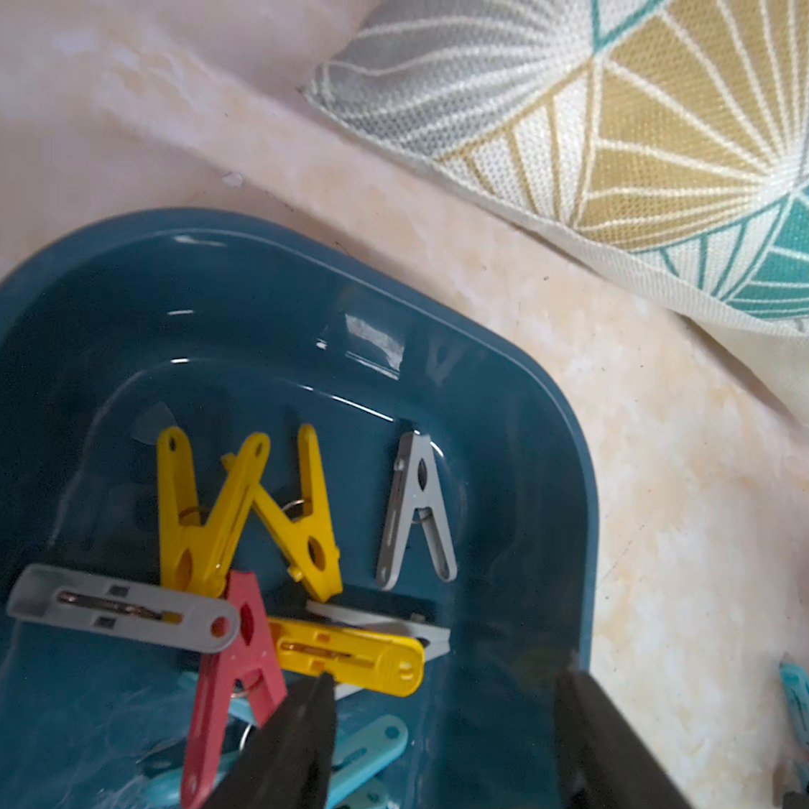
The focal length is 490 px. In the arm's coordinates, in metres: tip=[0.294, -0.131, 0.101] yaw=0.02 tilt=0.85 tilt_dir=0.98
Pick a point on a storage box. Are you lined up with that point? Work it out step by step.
Storage box: pixel (584, 477)
Where the gripper would land, going straight down: (330, 640)
Offset right in the image ~ 0.072 m
Offset up in the image ~ 0.047 m
Image right, in the arm's axes = (cos(yaw), sin(yaw)) = (cos(0.02), sin(0.02)) = (1.000, 0.020)
Image up, in the arm's axes = (-sin(yaw), cos(yaw)) = (-0.020, 1.000)
Move = offset right * image right + offset up * image up = 0.072 * (1.000, 0.020) + 0.047 * (-0.020, 1.000) = (0.071, 0.048) m
Goal = tip + move = (0.294, -0.131) + (0.071, 0.048) = (0.365, -0.083) m
Distance to move = sqrt(0.071**2 + 0.048**2) = 0.086 m
Lined up (within 0.02 m)? 0.086 >= 0.02, so no
